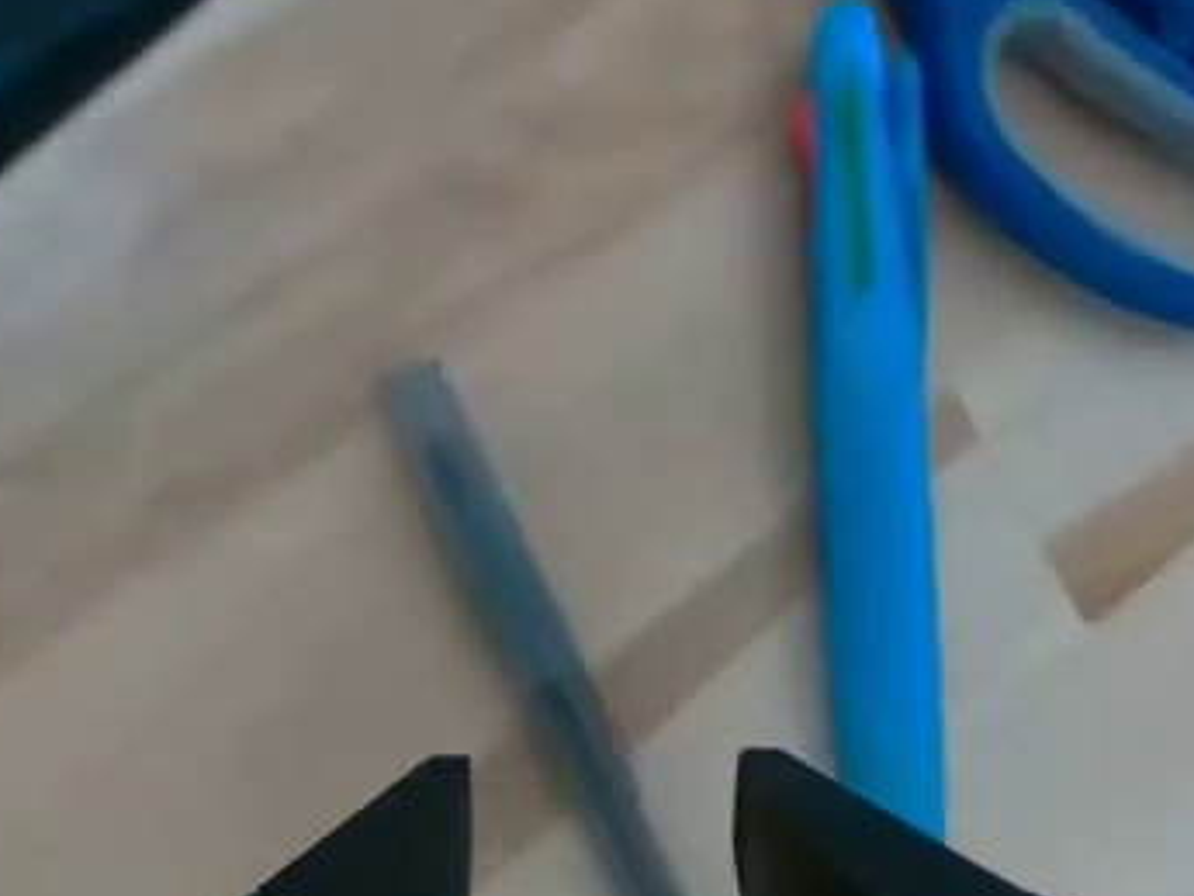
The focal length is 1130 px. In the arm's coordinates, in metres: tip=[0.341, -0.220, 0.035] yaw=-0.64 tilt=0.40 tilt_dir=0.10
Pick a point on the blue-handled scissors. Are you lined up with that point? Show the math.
Blue-handled scissors: pixel (1161, 136)
Where the gripper would land: (498, 735)
Error right in the image ≈ 0.096 m
Error up in the image ≈ 0.082 m
Image right, in the arm's axes = (cos(yaw), sin(yaw)) = (cos(-0.64), sin(-0.64)) = (0.802, -0.597)
Image up, in the arm's axes = (-sin(yaw), cos(yaw)) = (0.597, 0.802)
Move = error right × image right + error up × image up = 0.096 × (0.802, -0.597) + 0.082 × (0.597, 0.802) = (0.126, 0.008) m
Target = tip + move = (0.341, -0.220) + (0.126, 0.008) = (0.467, -0.212) m
Distance to move = √(0.126² + 0.008²) = 0.126 m
Lined up (within 0.02 m)? 0.126 ≥ 0.02, so no
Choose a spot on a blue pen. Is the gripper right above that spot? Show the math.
Blue pen: pixel (880, 434)
Where the gripper would land: (498, 735)
Error right in the image ≈ 0.047 m
Error up in the image ≈ 0.039 m
Image right, in the arm's axes = (cos(yaw), sin(yaw)) = (cos(-0.64), sin(-0.64)) = (0.802, -0.597)
Image up, in the arm's axes = (-sin(yaw), cos(yaw)) = (0.597, 0.802)
Move = error right × image right + error up × image up = 0.047 × (0.802, -0.597) + 0.039 × (0.597, 0.802) = (0.061, 0.003) m
Target = tip + move = (0.341, -0.220) + (0.061, 0.003) = (0.402, -0.217) m
Distance to move = √(0.061² + 0.003²) = 0.061 m
Lined up (within 0.02 m)? 0.061 ≥ 0.02, so no
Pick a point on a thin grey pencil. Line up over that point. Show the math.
Thin grey pencil: pixel (572, 721)
Where the gripper would land: (498, 735)
Error right in the image ≈ 0.010 m
Error up in the image ≈ 0.001 m
Image right, in the arm's axes = (cos(yaw), sin(yaw)) = (cos(-0.64), sin(-0.64)) = (0.802, -0.597)
Image up, in the arm's axes = (-sin(yaw), cos(yaw)) = (0.597, 0.802)
Move = error right × image right + error up × image up = 0.010 × (0.802, -0.597) + 0.001 × (0.597, 0.802) = (0.009, -0.005) m
Target = tip + move = (0.341, -0.220) + (0.009, -0.005) = (0.350, -0.225) m
Distance to move = √(0.009² + (-0.005)²) = 0.010 m
Already lined up (within 0.02 m)? 0.010 < 0.02, so yes
